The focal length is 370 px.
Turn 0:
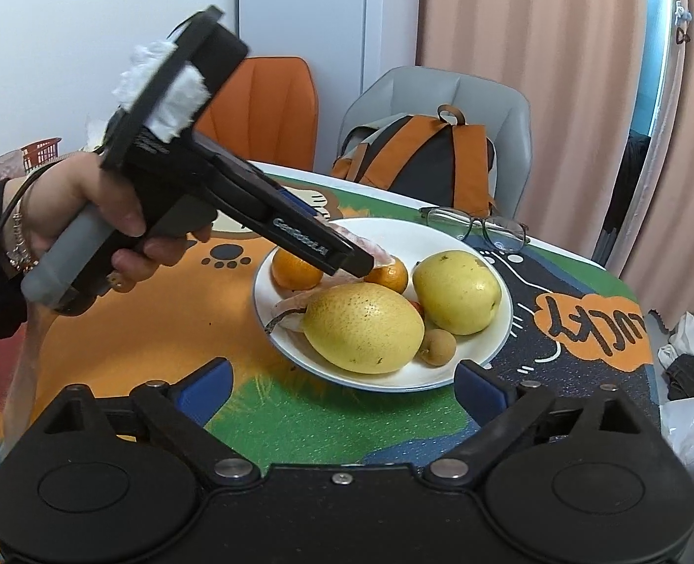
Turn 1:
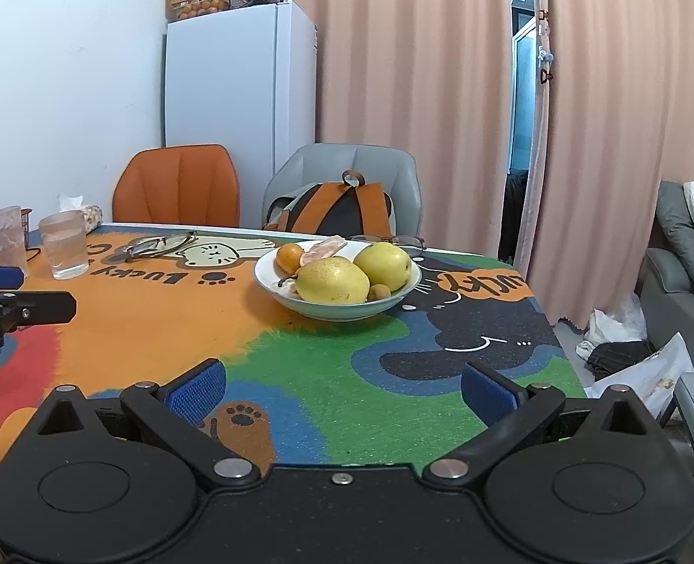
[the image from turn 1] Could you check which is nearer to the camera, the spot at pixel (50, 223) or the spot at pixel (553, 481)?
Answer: It's the spot at pixel (553, 481).
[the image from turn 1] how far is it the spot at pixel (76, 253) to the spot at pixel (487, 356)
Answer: Straight line: 60 centimeters.
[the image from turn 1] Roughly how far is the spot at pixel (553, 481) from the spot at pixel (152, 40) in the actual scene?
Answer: It comes to 160 centimeters.
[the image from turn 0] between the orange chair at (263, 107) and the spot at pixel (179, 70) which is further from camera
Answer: My answer is the orange chair at (263, 107).
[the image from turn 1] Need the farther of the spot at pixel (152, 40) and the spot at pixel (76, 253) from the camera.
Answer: The spot at pixel (152, 40), it's more distant.
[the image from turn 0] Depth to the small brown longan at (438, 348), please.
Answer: Estimated at 25 centimeters.
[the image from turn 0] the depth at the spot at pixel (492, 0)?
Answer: Roughly 99 centimeters.
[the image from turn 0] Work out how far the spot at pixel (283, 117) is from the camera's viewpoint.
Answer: Maybe 102 centimeters.
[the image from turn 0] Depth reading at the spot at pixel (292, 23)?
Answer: 95 centimeters.
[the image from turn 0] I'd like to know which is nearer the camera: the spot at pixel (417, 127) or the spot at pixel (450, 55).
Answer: The spot at pixel (417, 127) is closer to the camera.
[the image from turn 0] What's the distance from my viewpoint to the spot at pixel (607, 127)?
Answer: I'd say 104 centimeters.
